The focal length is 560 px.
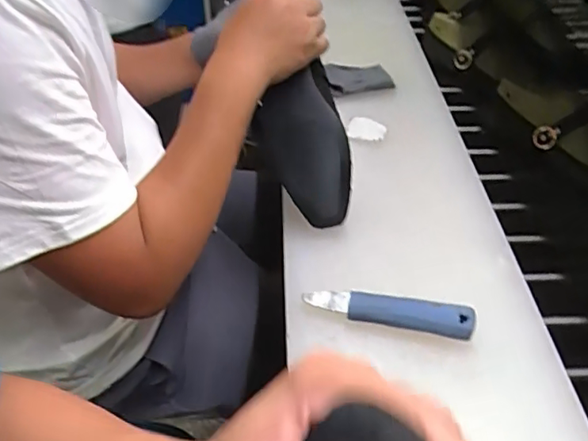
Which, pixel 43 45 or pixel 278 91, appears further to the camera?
pixel 278 91

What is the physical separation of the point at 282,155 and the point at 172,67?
0.754ft

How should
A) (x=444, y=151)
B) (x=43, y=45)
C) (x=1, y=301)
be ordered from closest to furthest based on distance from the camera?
(x=43, y=45) < (x=1, y=301) < (x=444, y=151)

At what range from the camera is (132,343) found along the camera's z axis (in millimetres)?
656

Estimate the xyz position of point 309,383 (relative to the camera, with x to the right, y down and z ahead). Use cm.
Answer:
(0.6, 6.2, 21.6)

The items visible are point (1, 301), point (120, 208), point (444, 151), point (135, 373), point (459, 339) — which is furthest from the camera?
point (444, 151)

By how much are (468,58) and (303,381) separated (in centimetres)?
86.2

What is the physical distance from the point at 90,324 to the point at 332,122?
13.46 inches

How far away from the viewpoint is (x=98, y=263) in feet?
1.581

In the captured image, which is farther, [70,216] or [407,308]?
[407,308]

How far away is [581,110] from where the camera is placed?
2.448ft

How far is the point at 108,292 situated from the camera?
50.4cm

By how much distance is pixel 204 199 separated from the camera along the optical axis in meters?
0.535

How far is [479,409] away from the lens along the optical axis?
0.489m

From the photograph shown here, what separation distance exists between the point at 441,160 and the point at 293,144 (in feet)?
0.714

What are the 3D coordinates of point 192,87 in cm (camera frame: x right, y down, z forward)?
(-14.7, -19.1, 81.3)

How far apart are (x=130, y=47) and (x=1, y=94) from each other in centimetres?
48.0

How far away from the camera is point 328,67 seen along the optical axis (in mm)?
887

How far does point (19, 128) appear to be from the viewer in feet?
1.329

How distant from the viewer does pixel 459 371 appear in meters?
0.505

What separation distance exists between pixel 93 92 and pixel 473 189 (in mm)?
489

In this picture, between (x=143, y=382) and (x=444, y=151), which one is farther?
(x=444, y=151)

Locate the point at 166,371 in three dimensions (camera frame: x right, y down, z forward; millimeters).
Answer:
(-151, 178, 664)
